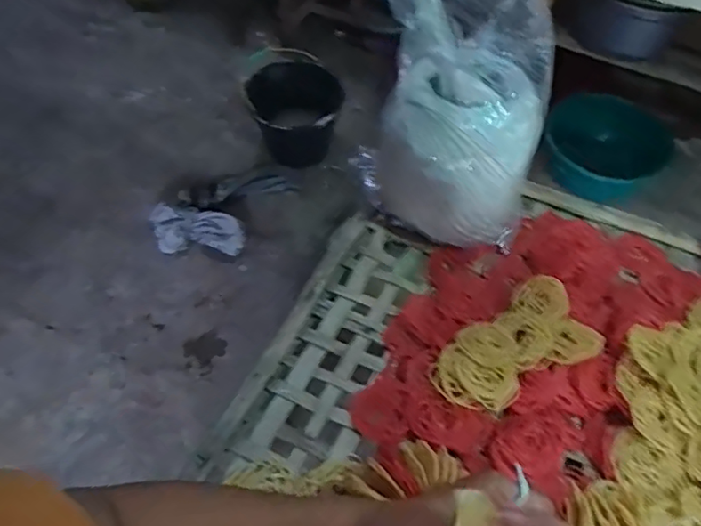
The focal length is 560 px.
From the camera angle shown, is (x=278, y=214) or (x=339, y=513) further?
(x=278, y=214)

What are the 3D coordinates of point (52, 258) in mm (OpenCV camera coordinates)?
(-976, -15, 1891)

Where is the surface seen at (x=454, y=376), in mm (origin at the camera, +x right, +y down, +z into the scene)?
(107, 117, 571)

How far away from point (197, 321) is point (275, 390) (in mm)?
1158

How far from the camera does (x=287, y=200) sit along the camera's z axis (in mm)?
2014

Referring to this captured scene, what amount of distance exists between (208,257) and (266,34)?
1.285 m

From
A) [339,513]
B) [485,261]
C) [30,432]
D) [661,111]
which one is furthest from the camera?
[661,111]

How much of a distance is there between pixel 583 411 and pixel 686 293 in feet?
0.716

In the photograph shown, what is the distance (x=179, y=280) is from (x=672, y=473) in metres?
1.609

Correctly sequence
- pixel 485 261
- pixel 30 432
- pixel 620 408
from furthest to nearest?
pixel 30 432 > pixel 485 261 > pixel 620 408

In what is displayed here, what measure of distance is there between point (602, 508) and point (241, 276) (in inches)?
59.49

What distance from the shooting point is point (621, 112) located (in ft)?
6.209

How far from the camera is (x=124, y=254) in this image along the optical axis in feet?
6.223

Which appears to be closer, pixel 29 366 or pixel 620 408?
pixel 620 408

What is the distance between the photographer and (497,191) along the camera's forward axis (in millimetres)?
606

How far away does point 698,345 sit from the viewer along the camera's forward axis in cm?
59.9

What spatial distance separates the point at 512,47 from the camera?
22.04 inches

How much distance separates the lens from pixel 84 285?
186.9cm

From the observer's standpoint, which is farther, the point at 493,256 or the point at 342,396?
the point at 493,256

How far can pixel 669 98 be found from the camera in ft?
6.103

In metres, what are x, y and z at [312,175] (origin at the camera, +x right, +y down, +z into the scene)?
(-0.132, -0.310, 1.996)

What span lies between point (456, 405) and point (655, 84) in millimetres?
1753

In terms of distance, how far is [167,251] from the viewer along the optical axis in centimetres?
185.6
